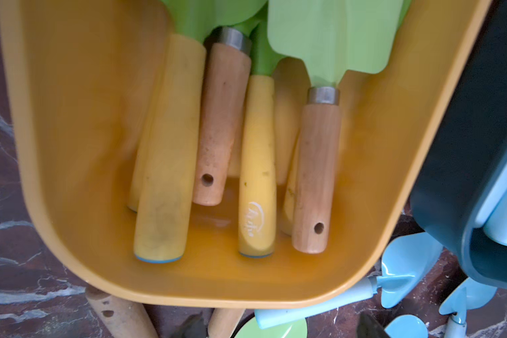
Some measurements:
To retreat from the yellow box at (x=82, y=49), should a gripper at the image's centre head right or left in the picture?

Right.

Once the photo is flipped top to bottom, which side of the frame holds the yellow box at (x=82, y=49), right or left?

Left.

